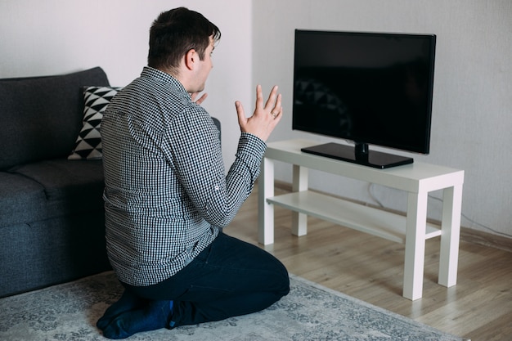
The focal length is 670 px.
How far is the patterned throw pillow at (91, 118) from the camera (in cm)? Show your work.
Edges: (103, 86), (86, 159)
True size ≈ 35.0 cm
Apparent size = sqrt((103 - 86)^2 + (159 - 86)^2) = 75 px
Distance = focal length * true size / apparent size = 670 * 35.0 / 75 = 312.7 cm
